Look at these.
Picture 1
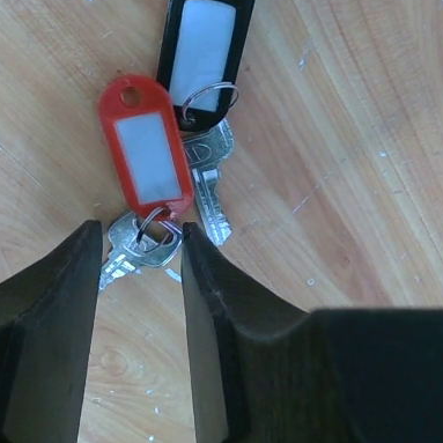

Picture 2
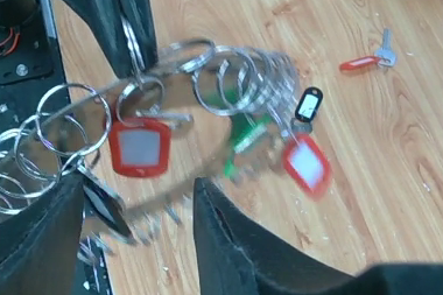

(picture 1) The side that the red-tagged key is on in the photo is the left.
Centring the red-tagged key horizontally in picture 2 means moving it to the right.
